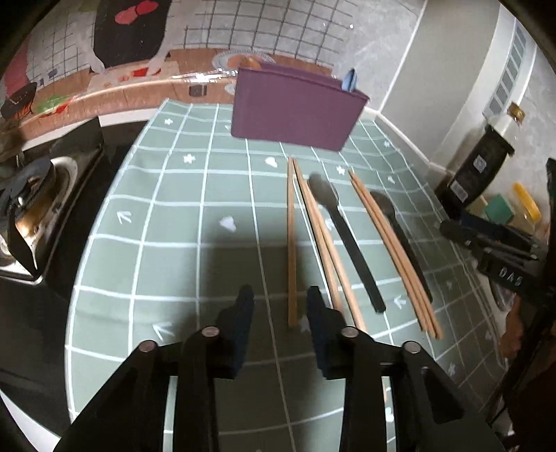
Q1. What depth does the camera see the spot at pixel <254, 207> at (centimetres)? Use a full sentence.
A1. Along the camera's viewing axis, the spot at pixel <254, 207> is 20.4 centimetres out.

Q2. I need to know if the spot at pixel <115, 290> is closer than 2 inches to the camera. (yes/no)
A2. no

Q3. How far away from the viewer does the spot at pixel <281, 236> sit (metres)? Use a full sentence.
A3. In this image, the depth of the spot at pixel <281, 236> is roughly 0.190 metres.

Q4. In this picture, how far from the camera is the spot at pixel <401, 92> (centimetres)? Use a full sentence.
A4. In camera coordinates, the spot at pixel <401, 92> has a depth of 32.2 centimetres.

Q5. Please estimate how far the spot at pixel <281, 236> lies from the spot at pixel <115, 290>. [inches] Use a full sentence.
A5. As the crow flies, the spot at pixel <281, 236> to the spot at pixel <115, 290> is 5.8 inches.

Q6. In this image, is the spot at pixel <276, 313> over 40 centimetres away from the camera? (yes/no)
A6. no

